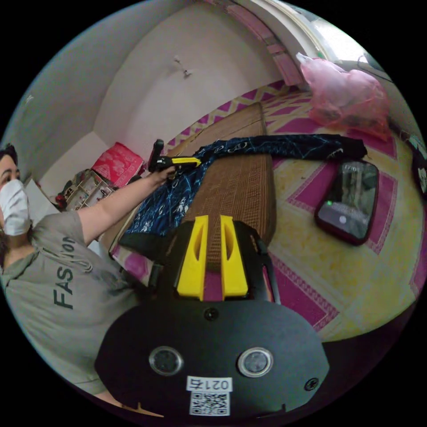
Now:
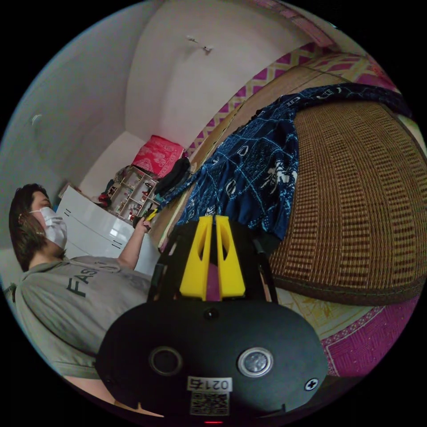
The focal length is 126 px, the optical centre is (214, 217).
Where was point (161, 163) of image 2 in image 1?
[119, 171]
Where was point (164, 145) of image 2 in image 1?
[126, 154]
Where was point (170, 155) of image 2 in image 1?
[129, 165]
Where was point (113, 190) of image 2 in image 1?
[69, 192]
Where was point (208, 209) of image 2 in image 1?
[146, 223]
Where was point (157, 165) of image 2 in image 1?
[115, 173]
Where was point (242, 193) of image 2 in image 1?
[164, 215]
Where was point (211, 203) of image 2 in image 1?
[149, 218]
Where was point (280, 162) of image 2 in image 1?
[184, 199]
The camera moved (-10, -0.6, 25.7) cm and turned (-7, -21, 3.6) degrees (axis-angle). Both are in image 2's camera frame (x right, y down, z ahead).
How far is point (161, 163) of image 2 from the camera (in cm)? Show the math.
In image 1: (119, 171)
Lens distortion: too large to triangulate
Depth by eye: about 287.7 cm
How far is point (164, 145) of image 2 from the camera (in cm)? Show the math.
In image 1: (126, 154)
Lens distortion: too large to triangulate
Depth by eye: about 291.6 cm
